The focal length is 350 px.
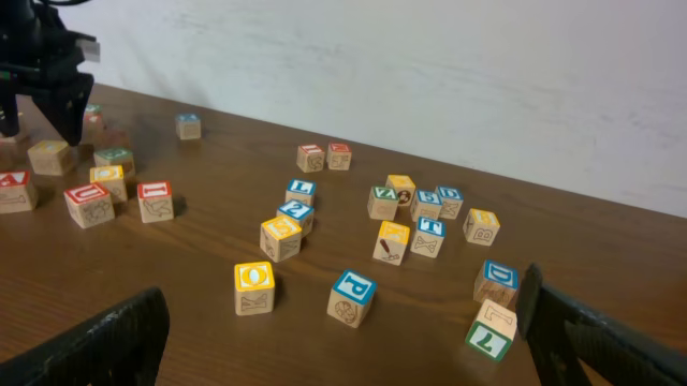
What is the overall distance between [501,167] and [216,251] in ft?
1.598

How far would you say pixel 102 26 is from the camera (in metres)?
0.615

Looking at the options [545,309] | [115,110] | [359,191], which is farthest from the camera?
[115,110]

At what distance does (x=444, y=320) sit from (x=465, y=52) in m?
0.399

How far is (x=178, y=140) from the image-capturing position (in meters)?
0.519

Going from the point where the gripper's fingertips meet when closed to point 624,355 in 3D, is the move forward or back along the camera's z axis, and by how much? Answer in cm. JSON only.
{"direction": "back", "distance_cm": 3.5}

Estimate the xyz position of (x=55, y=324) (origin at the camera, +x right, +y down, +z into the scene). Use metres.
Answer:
(-0.207, 0.097, 0.251)

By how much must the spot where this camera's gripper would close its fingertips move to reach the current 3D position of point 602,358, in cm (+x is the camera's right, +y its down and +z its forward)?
(4.9, -0.4, -3.0)

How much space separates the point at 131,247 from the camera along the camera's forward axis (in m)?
0.324

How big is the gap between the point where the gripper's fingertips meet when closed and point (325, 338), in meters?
0.199

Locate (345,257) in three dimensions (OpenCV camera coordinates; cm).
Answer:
(0.5, 6.9, 36.0)

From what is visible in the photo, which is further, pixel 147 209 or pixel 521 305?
pixel 147 209

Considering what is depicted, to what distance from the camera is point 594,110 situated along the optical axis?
0.527m

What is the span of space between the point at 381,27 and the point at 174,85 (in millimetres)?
393

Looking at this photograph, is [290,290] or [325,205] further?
[325,205]

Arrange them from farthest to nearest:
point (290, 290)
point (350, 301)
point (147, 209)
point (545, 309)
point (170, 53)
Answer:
point (170, 53), point (147, 209), point (290, 290), point (350, 301), point (545, 309)

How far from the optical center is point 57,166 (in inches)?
15.46

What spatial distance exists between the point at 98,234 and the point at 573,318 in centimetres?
38.4

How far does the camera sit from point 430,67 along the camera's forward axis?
0.542 meters

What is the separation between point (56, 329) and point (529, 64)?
624 millimetres

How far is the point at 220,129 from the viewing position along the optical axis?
581 millimetres

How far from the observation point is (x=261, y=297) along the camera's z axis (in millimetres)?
274

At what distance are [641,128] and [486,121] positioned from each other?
225mm

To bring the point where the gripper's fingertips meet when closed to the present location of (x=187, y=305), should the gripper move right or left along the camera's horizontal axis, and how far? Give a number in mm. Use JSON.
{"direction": "left", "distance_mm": 124}

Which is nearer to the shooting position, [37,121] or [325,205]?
[325,205]

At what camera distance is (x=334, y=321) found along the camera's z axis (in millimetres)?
291

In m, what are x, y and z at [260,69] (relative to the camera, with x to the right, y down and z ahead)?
(-0.138, -0.211, 0.598)
